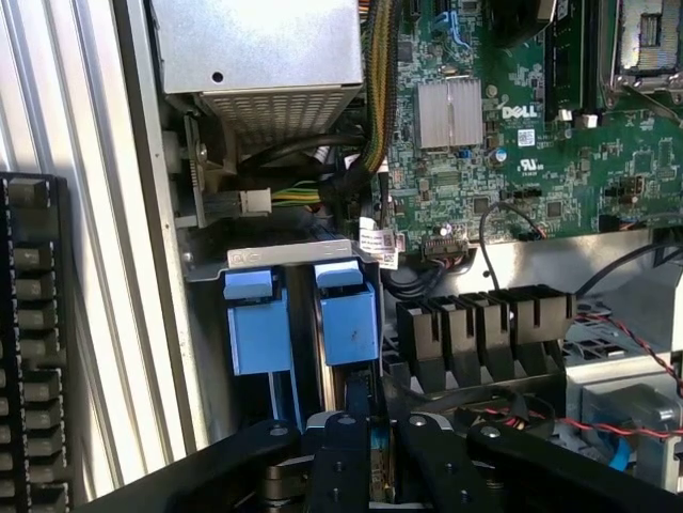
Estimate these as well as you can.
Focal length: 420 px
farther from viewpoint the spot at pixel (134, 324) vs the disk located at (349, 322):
The spot at pixel (134, 324).
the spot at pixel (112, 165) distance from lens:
28.5cm.
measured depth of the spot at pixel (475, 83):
27.9cm.
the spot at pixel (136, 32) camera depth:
12.1cm.
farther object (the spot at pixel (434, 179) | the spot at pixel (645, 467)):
The spot at pixel (434, 179).
